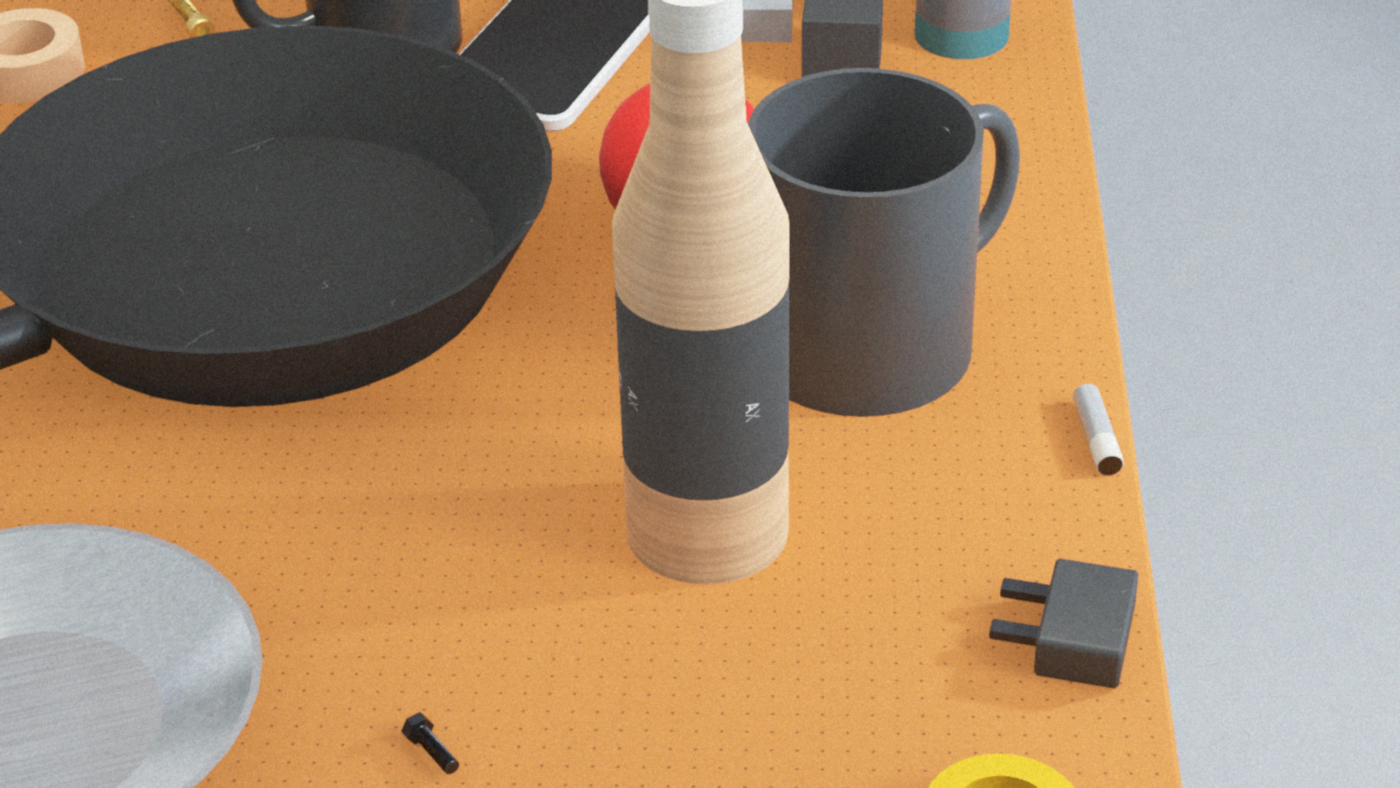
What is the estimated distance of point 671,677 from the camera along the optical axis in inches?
37.28

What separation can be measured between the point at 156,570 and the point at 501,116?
29.1cm

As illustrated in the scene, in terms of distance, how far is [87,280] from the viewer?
1132mm

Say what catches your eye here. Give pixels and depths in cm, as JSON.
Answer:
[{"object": "bottle", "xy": [702, 314], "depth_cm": 90.9}, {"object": "plug", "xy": [1075, 621], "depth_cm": 93.9}]

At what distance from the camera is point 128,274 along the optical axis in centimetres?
113.5

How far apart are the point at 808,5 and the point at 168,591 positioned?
1.436ft

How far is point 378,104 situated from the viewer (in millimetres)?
1207

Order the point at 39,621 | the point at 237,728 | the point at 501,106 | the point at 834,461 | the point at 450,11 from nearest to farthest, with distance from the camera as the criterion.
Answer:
the point at 237,728 → the point at 39,621 → the point at 834,461 → the point at 501,106 → the point at 450,11

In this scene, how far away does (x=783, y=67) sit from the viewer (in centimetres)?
126.1

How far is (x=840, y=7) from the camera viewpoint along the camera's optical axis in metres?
1.234

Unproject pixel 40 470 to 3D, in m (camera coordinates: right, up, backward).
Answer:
(-0.253, -0.029, -1.042)

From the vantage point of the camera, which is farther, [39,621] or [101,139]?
[101,139]

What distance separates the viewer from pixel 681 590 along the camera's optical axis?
982 mm

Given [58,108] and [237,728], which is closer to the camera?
[237,728]

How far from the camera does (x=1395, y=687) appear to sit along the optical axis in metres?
1.991

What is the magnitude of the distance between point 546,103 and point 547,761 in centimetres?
40.1

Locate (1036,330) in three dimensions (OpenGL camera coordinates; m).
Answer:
(0.136, 0.026, -1.100)

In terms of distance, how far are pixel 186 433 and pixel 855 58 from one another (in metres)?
0.364
